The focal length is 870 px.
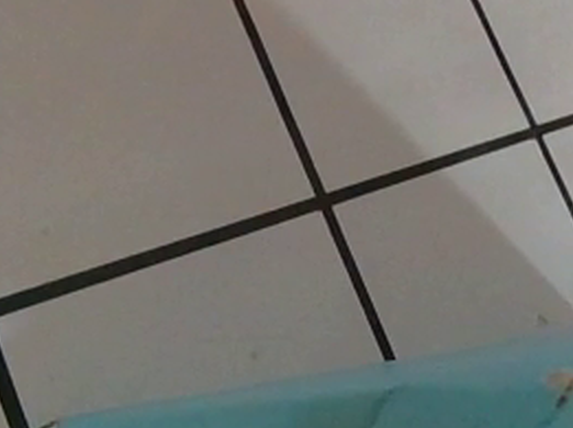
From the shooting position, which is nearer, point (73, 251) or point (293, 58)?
point (73, 251)

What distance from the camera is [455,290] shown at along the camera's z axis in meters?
0.265

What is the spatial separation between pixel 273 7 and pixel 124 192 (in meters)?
0.081

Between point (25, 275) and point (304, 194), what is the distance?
82mm

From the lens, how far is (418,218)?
10.47 inches

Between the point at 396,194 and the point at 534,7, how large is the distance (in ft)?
0.382

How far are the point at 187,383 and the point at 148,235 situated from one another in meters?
0.037

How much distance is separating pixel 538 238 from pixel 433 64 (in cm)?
6.8

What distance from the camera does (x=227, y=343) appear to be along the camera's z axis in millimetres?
221

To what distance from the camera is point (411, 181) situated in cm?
26.9

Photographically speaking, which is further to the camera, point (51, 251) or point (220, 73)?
point (220, 73)

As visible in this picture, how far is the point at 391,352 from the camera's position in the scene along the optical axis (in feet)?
0.808

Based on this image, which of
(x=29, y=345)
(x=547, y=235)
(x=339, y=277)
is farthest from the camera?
(x=547, y=235)

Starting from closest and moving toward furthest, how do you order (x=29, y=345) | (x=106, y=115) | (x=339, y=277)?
(x=29, y=345) → (x=106, y=115) → (x=339, y=277)

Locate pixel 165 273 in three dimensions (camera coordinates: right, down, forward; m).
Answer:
(-0.030, 0.015, 0.219)

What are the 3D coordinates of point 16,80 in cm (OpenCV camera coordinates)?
(-6.7, -3.3, 21.4)

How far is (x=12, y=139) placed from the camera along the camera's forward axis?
209 mm

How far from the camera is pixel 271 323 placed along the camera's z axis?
22.9 centimetres

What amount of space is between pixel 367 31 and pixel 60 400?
15.1cm

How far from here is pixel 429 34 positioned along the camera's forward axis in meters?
0.294

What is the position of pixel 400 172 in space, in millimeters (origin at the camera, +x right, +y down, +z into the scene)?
(35, -13, 269)

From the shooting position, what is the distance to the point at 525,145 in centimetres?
30.1
